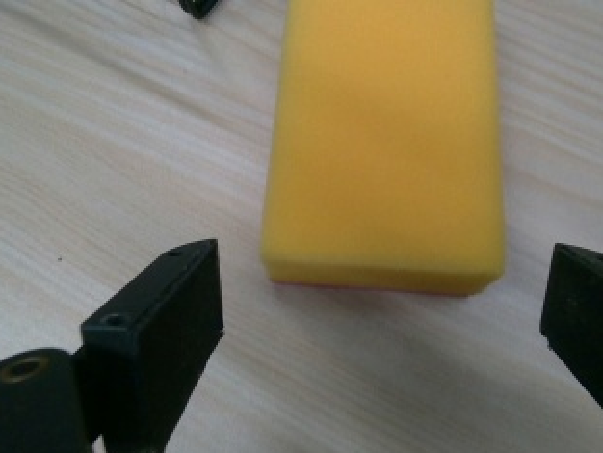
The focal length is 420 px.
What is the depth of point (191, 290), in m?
0.077
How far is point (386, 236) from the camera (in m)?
0.116
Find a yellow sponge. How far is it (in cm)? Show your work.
Location: (382, 220)
Endpoints: (274, 147), (498, 147)
Size in pixels = 498 - 274 = 224 px
Actual size ≈ 6.6 cm
Depth = focal length · actual size / size in pixels = 420 · 6.6 / 224 = 12.4 cm
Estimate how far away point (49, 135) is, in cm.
15.3
